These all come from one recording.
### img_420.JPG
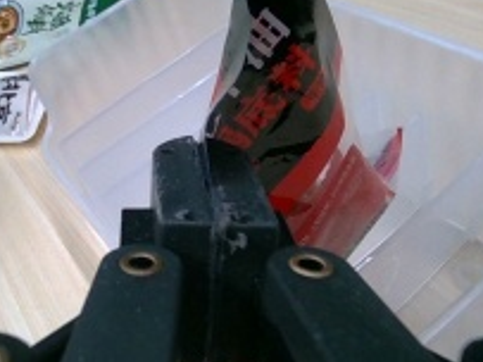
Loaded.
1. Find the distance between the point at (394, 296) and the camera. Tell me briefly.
Its depth is about 23.1 cm.
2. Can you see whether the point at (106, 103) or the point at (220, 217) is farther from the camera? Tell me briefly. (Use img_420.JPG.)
Farther: the point at (106, 103)
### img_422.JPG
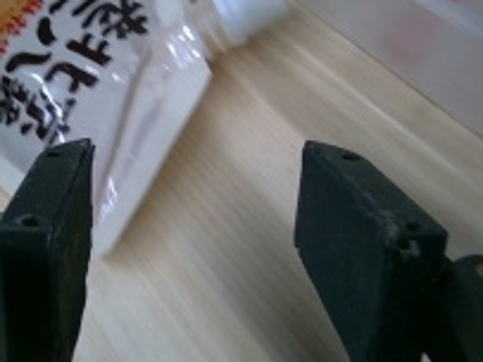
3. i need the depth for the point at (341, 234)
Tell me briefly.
It's roughly 8.8 cm from the lens.
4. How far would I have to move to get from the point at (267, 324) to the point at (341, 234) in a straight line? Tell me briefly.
About 5.8 cm.
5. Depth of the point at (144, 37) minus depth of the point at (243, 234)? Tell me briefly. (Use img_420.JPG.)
23.1 cm more distance.
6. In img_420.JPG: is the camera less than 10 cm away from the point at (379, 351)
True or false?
True.
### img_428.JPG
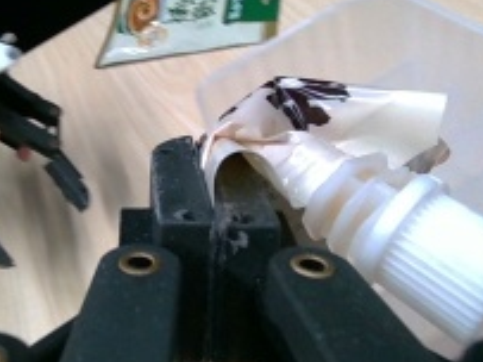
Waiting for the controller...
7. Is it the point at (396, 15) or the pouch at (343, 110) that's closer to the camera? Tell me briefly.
The pouch at (343, 110), I think.
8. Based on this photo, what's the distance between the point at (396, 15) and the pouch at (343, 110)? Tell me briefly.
Around 21.8 cm.
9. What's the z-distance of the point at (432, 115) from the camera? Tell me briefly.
The depth is 10.8 cm.
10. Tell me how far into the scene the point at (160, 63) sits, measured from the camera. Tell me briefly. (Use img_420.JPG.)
The point at (160, 63) sits about 32.4 cm away.
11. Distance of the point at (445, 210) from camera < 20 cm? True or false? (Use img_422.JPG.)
True.
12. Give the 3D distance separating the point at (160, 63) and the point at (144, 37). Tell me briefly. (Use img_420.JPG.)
That's roughly 2.2 cm.
